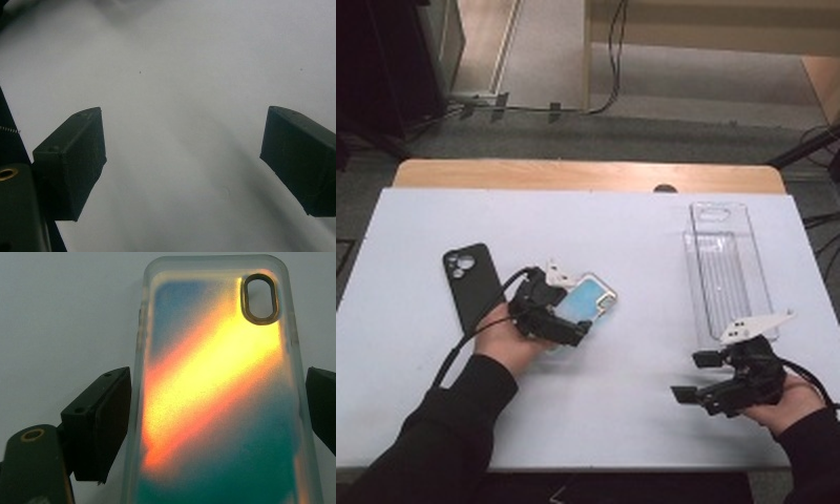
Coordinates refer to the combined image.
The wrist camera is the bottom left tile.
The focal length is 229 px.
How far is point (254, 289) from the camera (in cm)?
10.5
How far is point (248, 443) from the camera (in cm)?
7.8
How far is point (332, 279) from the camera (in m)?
0.144
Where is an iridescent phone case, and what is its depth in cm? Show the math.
Position in the image: (219, 394)
Edge pixels: (133, 378), (303, 378)
Size in the image = 303 - 133 = 170 px
Real size: about 6.5 cm
Distance = focal length * real size / size in the image = 229 * 6.5 / 170 = 8.8 cm
